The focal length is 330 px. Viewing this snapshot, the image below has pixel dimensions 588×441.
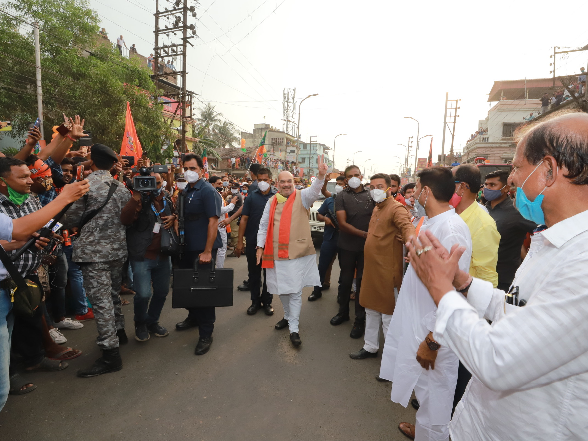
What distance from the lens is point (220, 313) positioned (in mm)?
4733

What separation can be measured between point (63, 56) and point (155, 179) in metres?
15.4

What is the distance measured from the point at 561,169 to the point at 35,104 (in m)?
17.7

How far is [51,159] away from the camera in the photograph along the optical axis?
12.0ft

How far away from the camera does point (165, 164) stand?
361 cm

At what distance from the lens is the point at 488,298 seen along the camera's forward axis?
1.36 metres

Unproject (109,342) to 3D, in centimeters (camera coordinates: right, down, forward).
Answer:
(-178, 118, 316)

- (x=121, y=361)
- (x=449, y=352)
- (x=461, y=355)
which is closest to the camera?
(x=461, y=355)

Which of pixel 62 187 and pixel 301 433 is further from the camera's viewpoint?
pixel 62 187

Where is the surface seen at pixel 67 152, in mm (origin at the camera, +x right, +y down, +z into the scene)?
(-3251, -973, 4740)

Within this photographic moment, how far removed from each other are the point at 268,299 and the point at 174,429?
247cm

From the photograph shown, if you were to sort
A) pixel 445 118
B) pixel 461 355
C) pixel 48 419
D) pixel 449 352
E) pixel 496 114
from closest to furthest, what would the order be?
pixel 461 355, pixel 449 352, pixel 48 419, pixel 445 118, pixel 496 114

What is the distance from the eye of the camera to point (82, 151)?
4.50 metres

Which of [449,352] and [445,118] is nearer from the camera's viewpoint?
[449,352]

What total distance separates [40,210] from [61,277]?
9.13ft

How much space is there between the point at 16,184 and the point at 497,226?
4.43 meters

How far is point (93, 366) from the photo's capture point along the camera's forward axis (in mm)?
3185

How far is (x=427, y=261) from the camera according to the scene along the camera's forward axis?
1.15 metres

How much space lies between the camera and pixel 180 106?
18.7 m

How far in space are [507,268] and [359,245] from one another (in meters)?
1.75

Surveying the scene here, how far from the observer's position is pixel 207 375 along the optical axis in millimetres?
3182

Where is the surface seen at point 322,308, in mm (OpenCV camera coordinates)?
(448, 1365, 5012)

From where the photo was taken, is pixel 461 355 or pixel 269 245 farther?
pixel 269 245
